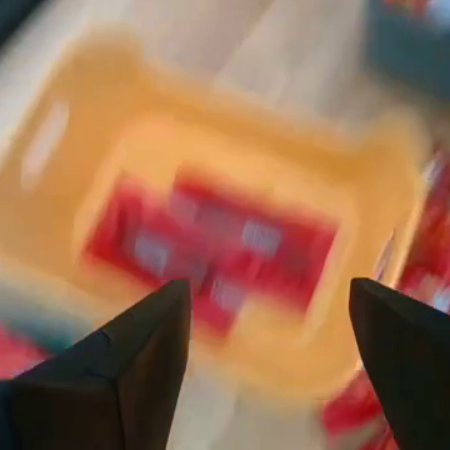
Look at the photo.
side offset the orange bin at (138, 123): 8 cm left
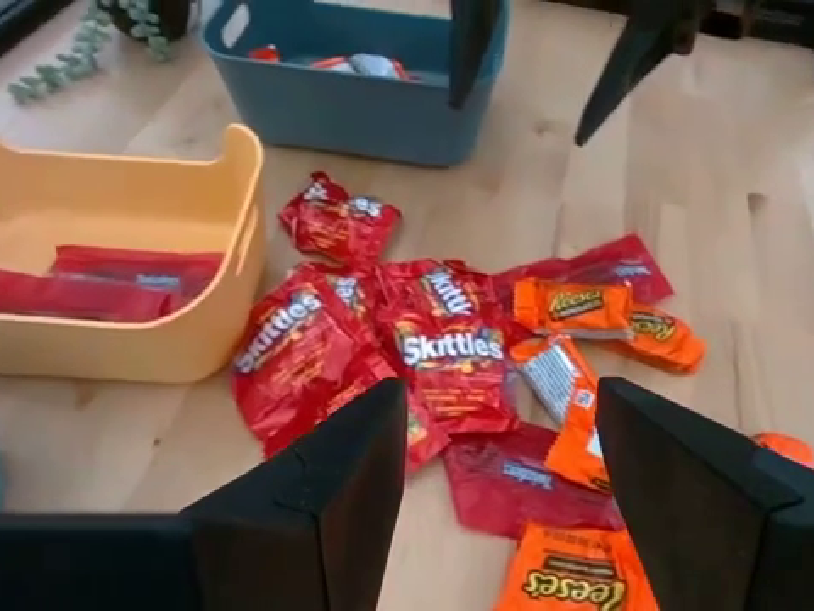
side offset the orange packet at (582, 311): 6 cm right
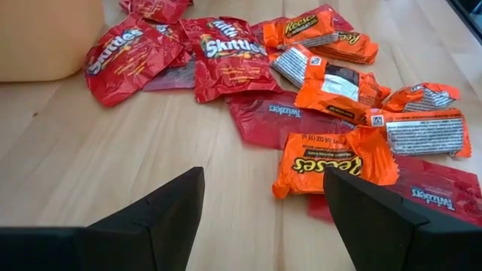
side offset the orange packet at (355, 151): 6 cm right
